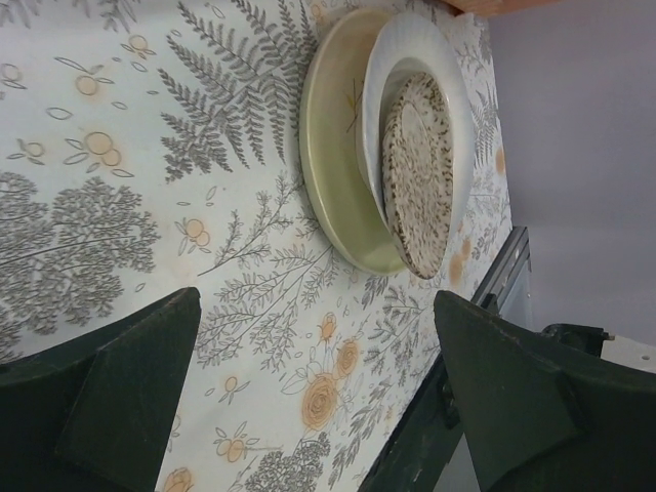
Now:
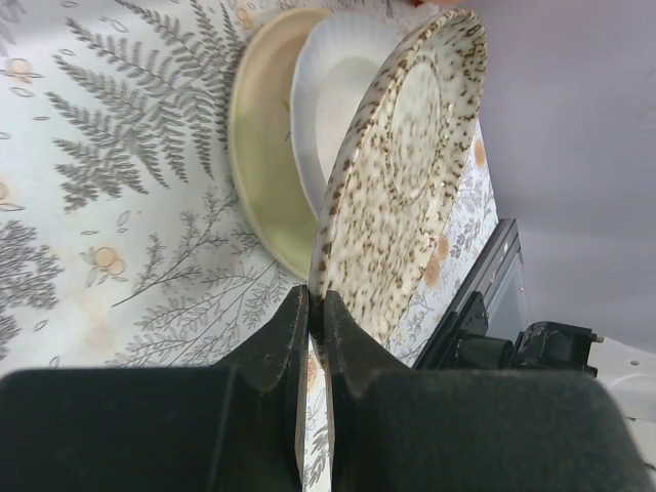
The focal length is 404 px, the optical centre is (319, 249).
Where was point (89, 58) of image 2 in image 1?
[193, 40]
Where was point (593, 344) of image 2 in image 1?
[605, 342]
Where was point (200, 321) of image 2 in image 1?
[267, 297]
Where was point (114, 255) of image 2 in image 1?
[201, 227]
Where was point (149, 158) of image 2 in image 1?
[234, 138]
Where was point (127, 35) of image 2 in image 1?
[224, 21]
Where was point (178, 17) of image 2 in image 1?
[265, 9]
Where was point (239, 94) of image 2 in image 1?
[313, 84]
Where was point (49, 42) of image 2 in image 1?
[164, 22]
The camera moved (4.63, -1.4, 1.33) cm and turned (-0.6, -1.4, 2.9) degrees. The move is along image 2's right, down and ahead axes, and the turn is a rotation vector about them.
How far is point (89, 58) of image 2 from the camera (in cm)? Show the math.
Same point in image 1: (193, 40)
Lens distortion: small
Without the rotation = (193, 40) rotated by (0.6, 1.4, -2.9) degrees = (193, 43)
Parallax in x = 193 - 89 = 104 px
Pixels from centre = 193 - 319 = -126 px
Depth = (focal length * move right - pixels from centre * move ahead) / parallax = (404 * 4.63 - (-126) * 1.33) / 104 = (1870.52 - (-167.58)) / 104 = 2038.1 / 104 = 19.6 cm
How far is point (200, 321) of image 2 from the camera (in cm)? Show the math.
Same point in image 1: (267, 297)
Lens distortion: small
Without the rotation = (267, 297) rotated by (0.6, 1.4, -2.9) degrees = (279, 295)
Parallax in x = 279 - 200 = 79 px
Pixels from centre = 279 - 319 = -40 px
Depth = (focal length * move right - pixels from centre * move ahead) / parallax = (404 * 4.63 - (-40) * 1.33) / 79 = (1870.52 - (-53.2)) / 79 = 1923.72 / 79 = 24.4 cm
